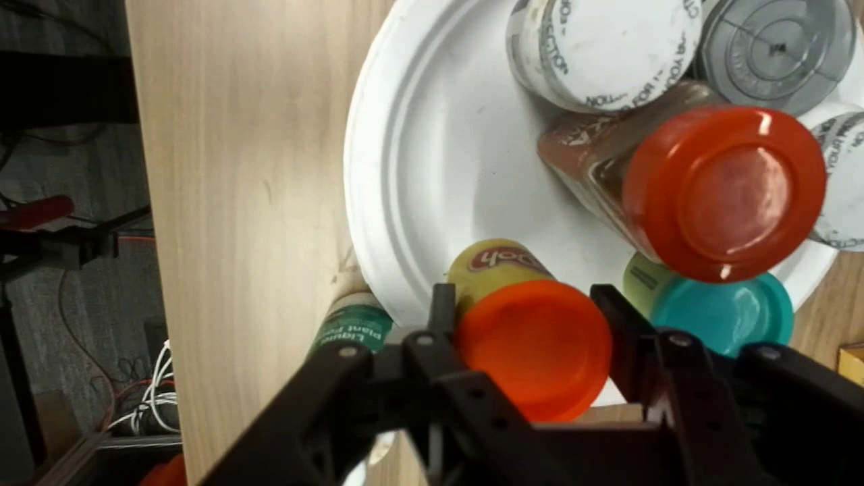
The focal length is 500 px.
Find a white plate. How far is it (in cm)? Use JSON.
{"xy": [451, 184], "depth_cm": 22.4}
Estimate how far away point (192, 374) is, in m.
0.26
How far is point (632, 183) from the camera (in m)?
0.13
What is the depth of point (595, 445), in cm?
9.1
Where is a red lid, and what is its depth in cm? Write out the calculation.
Pixel: (724, 181)
Opposite edges: (724, 105), (724, 281)
Size in the image = 281 − 105 = 176 px
Real size ≈ 4.3 cm
Depth = focal length × real size ÷ size in the image = 500 × 4.3 ÷ 176 = 12.2 cm
